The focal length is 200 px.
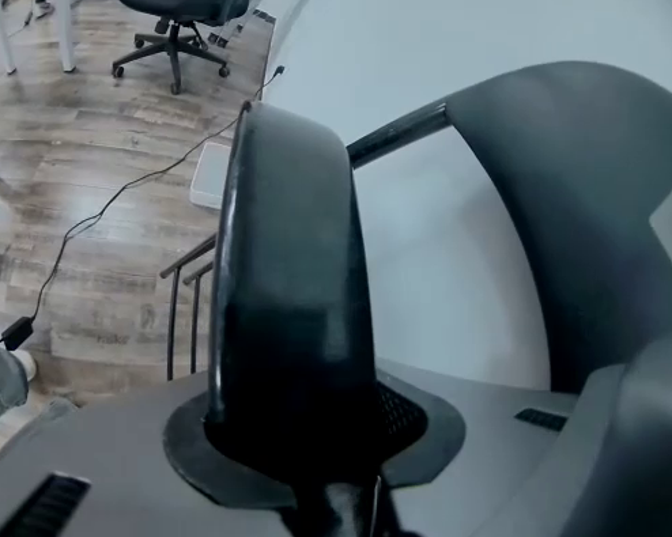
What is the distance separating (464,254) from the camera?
0.173 metres

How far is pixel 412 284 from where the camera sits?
0.213 metres

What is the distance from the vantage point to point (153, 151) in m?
0.598

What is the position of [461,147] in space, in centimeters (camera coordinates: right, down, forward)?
(12.7, -11.7, 17.1)

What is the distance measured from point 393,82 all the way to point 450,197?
0.209m

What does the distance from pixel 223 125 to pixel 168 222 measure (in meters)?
0.602

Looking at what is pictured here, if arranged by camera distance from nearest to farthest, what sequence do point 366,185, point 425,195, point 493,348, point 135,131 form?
1. point 493,348
2. point 425,195
3. point 366,185
4. point 135,131

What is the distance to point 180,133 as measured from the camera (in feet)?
2.227

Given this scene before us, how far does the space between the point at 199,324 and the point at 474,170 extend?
833mm

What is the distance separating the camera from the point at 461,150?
0.562 feet

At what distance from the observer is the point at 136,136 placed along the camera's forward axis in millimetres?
549

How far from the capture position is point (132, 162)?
0.540 metres

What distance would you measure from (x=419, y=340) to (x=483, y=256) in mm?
102

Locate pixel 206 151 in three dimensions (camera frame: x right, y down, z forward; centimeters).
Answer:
(-52.3, -48.0, 66.5)

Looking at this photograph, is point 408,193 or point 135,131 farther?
point 135,131

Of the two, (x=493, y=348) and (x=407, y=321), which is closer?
(x=493, y=348)

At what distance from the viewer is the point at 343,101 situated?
12.72 inches

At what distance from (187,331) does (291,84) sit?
3.109 ft

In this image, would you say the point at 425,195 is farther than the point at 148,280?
No

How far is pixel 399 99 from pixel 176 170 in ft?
2.928

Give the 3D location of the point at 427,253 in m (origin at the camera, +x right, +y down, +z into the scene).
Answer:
(0.093, -0.014, 0.201)

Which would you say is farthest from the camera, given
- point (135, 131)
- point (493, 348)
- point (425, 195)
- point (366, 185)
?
point (135, 131)

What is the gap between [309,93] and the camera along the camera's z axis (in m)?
0.435
